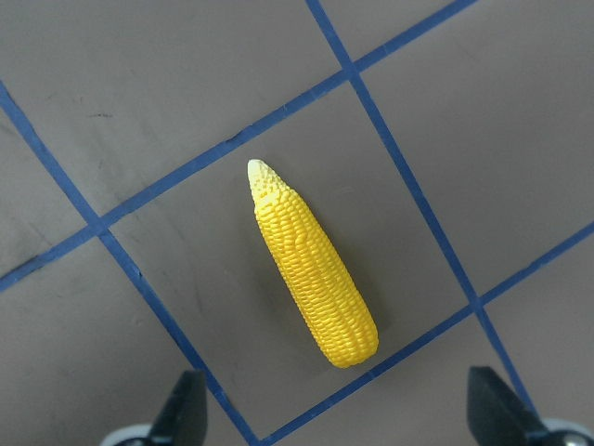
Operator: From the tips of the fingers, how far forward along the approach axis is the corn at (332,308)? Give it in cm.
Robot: 16.7 centimetres
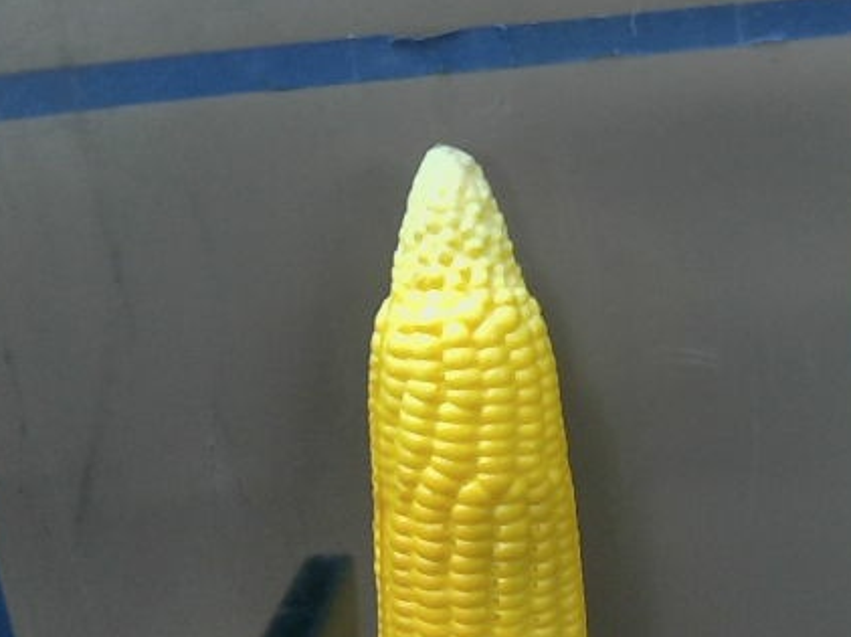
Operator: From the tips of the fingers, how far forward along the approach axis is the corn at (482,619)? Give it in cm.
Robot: 3.4 centimetres
